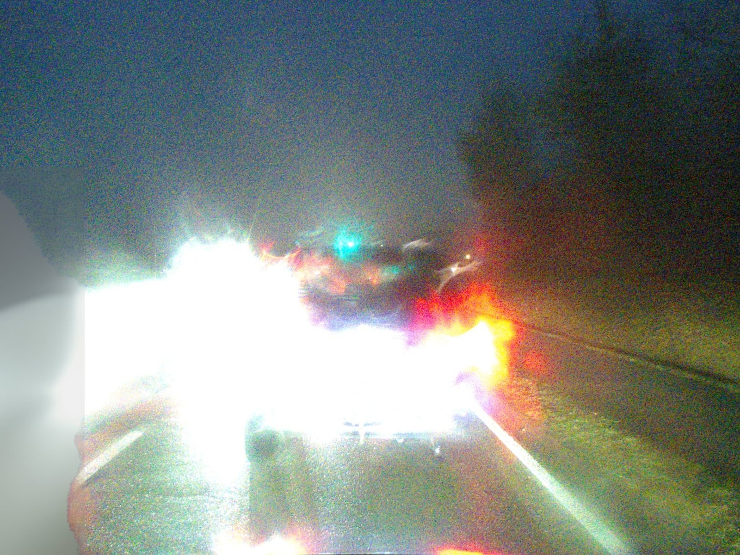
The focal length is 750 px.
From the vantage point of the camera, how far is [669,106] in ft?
71.2

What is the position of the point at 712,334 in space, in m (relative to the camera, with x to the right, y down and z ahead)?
(6.76, 1.07, 14.85)

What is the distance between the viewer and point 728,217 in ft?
56.7

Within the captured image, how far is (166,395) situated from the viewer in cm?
912

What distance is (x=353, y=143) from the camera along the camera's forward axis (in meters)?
5.19

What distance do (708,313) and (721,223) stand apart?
8.33 ft

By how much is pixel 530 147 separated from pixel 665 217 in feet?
58.1

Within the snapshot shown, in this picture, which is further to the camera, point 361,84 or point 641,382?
point 641,382

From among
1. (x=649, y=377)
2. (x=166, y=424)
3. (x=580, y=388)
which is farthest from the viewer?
(x=649, y=377)

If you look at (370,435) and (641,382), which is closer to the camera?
(370,435)

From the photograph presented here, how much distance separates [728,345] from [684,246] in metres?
5.69

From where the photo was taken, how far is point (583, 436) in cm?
660

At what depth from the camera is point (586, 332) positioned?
1996 centimetres

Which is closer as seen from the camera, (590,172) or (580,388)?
(580,388)

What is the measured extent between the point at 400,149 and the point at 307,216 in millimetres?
795

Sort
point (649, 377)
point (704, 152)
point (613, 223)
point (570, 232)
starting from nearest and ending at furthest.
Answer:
point (649, 377), point (704, 152), point (613, 223), point (570, 232)

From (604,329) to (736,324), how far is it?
201 inches

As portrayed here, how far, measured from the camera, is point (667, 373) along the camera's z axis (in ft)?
37.0

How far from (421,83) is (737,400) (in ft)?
20.2

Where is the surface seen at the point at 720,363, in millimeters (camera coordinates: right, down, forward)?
(6027, 1413, 12944)

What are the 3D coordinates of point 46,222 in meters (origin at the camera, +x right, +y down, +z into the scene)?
(-13.05, -2.13, 29.84)

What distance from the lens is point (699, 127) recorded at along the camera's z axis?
65.2ft

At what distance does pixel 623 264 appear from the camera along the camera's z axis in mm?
23352
